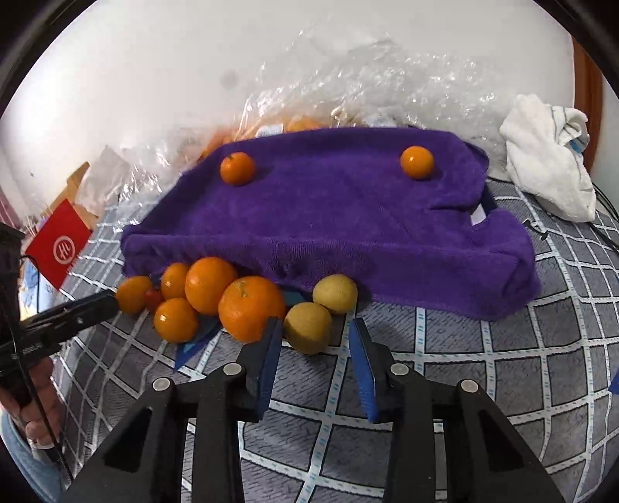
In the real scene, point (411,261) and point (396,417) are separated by 8.1cm, point to point.
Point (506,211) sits 12.2cm from the camera.
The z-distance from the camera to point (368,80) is 28.6cm.
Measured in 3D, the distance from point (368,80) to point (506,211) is 30.3cm.
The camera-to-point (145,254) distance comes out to 18.5cm.
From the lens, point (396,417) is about 6.3cm away.
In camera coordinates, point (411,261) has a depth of 12.0cm.
